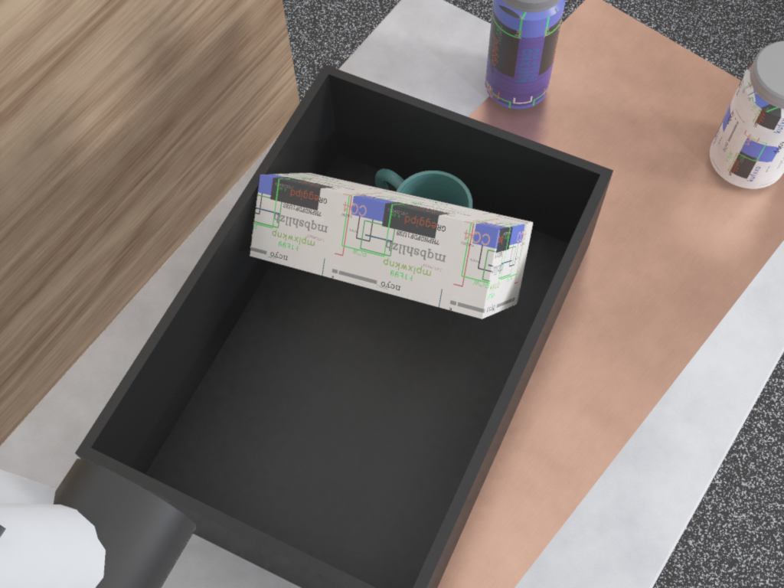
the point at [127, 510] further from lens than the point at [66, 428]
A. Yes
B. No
B
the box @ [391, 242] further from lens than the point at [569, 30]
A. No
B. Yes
A
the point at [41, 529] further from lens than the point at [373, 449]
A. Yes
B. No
B
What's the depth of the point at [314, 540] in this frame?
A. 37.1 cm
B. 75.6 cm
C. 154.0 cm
B
